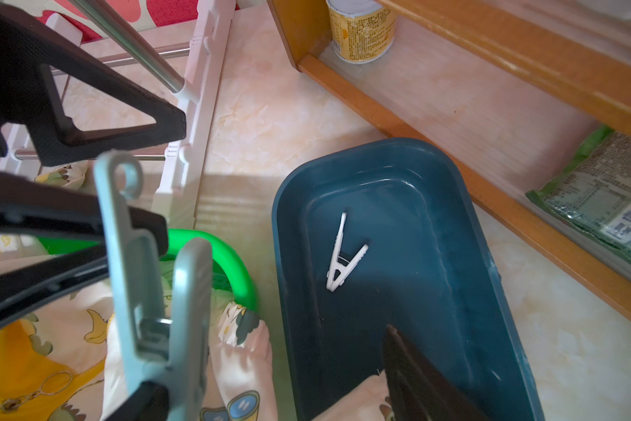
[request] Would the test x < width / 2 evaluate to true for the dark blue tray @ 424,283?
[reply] no
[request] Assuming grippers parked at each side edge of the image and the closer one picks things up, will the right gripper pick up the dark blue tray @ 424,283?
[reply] yes
